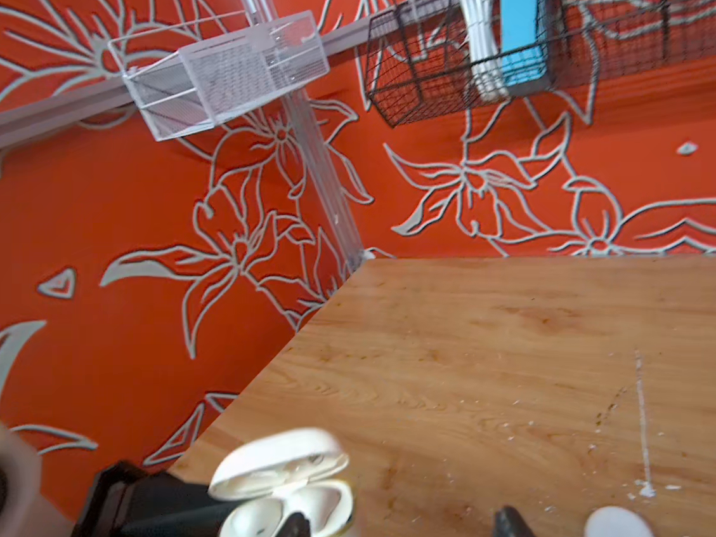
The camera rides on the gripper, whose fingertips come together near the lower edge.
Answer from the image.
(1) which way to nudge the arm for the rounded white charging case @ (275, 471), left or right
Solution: left
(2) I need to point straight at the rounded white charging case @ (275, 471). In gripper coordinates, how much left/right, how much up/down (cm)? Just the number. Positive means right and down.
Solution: [-5, 4]
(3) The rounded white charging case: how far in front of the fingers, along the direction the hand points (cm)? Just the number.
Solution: 5
